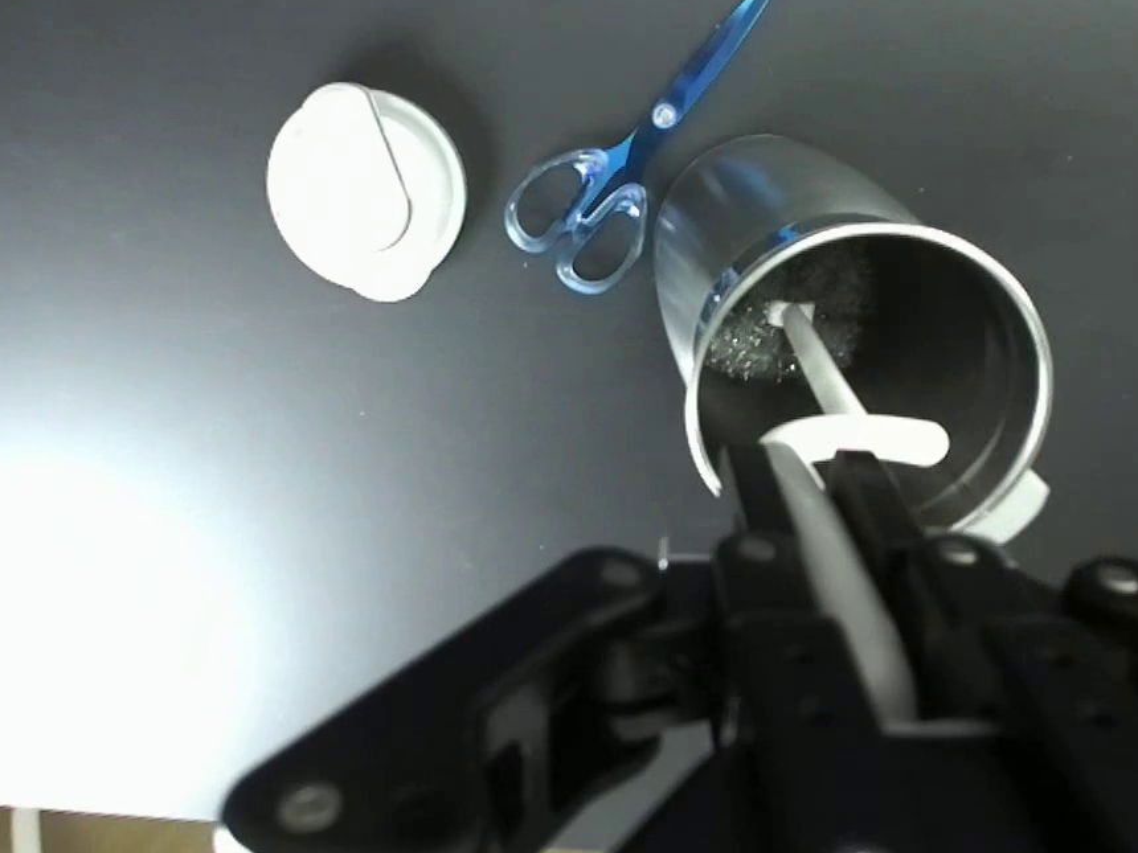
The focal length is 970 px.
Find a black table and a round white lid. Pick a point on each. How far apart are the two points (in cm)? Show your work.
Black table: pixel (520, 441), depth ≈ 48.3 cm
Round white lid: pixel (365, 193), depth ≈ 42.9 cm
Offset in the image plane ≈ 12.8 cm
Depth offset = 48.3 - 42.9 = 5.4 cm
Straight-line distance = √(offset in the image plane² + depth offset²) = √(12.8² + 5.4²) = 13.9 cm
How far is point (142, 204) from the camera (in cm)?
44.7
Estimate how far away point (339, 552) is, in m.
0.505
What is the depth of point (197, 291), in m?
0.460
